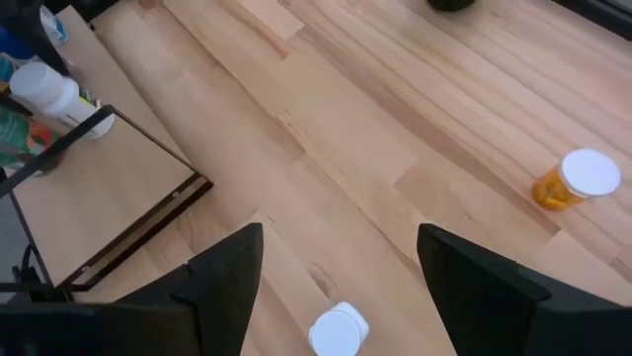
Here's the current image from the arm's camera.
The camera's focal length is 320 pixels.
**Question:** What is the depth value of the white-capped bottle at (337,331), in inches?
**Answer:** 10 in from the camera.

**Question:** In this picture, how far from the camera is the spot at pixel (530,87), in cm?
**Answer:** Depth: 39 cm.

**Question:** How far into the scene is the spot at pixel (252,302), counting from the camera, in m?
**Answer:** It's 0.09 m away.

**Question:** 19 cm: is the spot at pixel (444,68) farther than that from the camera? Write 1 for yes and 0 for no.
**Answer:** 1

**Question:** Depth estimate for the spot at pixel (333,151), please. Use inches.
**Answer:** The spot at pixel (333,151) sits about 16 in away.

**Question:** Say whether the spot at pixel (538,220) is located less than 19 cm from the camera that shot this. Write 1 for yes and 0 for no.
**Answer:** 0

